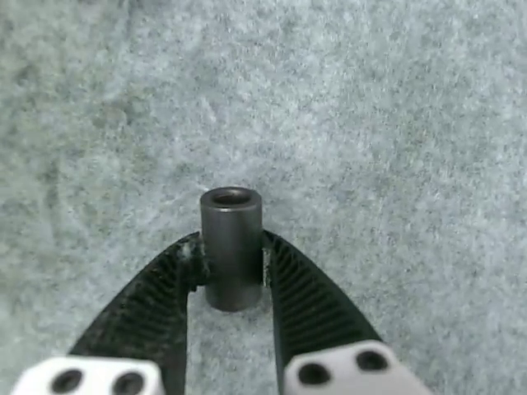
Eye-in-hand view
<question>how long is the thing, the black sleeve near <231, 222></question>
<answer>3.9cm</answer>
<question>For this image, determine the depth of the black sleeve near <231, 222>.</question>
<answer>10.7cm</answer>
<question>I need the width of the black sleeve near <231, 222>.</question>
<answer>1.7cm</answer>
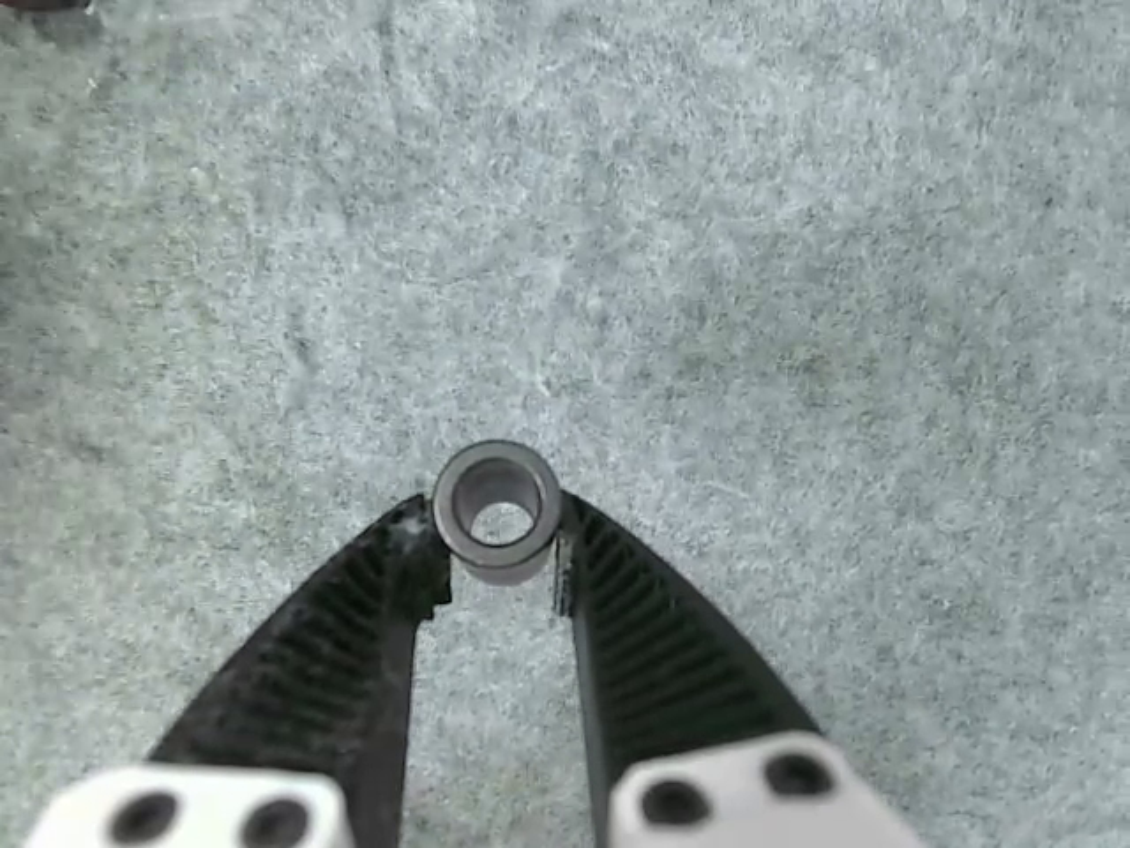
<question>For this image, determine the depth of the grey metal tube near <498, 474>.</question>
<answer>12.4cm</answer>
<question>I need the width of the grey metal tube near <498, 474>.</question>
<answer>2.0cm</answer>
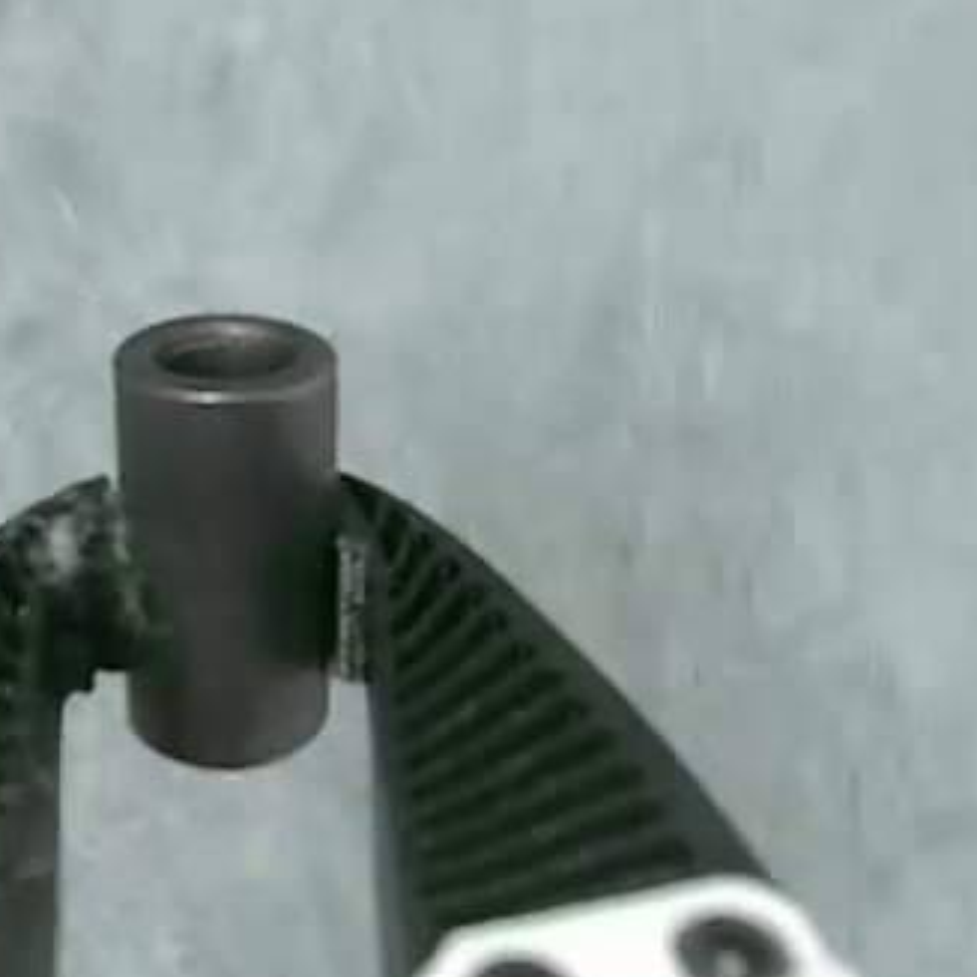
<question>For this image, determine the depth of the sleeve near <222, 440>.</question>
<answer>10.6cm</answer>
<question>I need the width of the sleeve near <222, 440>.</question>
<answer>1.7cm</answer>
